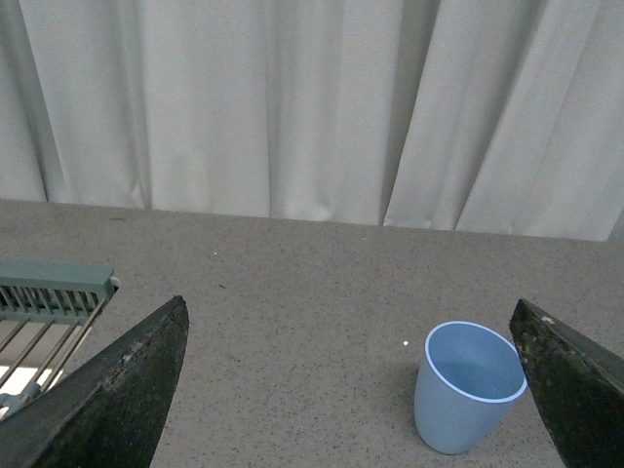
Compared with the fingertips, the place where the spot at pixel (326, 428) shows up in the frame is lower.
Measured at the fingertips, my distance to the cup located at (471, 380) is 12.3 inches.
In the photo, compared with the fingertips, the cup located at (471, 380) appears lower.
